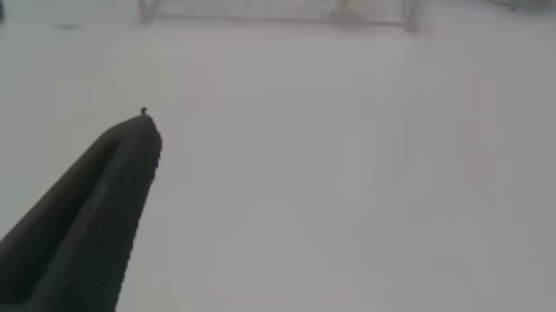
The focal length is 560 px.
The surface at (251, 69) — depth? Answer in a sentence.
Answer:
Its depth is about 431 mm.
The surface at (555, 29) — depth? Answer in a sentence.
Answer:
Its depth is about 466 mm.
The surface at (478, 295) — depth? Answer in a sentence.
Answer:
Its depth is about 273 mm.
